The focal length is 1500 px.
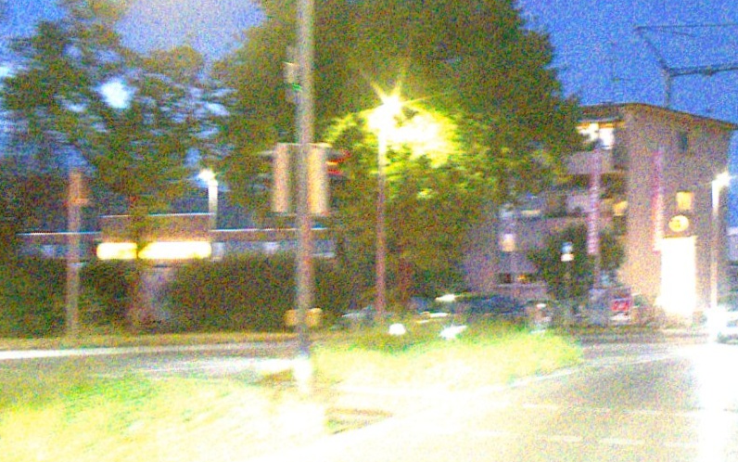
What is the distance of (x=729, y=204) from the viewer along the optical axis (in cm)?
7860

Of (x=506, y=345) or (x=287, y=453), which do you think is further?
(x=506, y=345)

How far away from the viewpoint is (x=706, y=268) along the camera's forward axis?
76.4m

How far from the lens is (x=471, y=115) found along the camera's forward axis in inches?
1603

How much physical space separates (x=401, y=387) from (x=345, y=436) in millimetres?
6156

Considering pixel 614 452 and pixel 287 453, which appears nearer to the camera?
pixel 287 453

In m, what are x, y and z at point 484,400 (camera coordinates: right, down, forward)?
(1.53, 2.14, 19.75)

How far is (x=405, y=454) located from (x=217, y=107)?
2367 cm

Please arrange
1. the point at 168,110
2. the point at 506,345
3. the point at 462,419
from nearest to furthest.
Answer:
the point at 462,419 < the point at 506,345 < the point at 168,110

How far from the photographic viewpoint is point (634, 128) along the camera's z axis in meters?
70.3

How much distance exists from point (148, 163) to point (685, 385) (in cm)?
1486

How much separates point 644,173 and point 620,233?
10.2ft

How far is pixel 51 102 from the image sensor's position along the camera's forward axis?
32073mm

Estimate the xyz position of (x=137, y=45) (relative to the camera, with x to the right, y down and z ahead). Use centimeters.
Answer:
(-526, -401, 3486)

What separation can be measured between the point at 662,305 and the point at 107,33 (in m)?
31.4

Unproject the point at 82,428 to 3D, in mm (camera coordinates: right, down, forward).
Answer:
(-2103, 1391, 11174)

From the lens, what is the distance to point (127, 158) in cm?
3355

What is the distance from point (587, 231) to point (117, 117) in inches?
1309

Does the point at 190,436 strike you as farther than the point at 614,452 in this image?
No

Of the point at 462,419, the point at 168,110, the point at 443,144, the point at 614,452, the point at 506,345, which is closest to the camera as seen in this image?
the point at 614,452

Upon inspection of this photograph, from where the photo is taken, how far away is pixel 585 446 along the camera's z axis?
47.2 ft

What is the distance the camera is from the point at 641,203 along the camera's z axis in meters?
70.6

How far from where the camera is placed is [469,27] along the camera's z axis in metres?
41.2
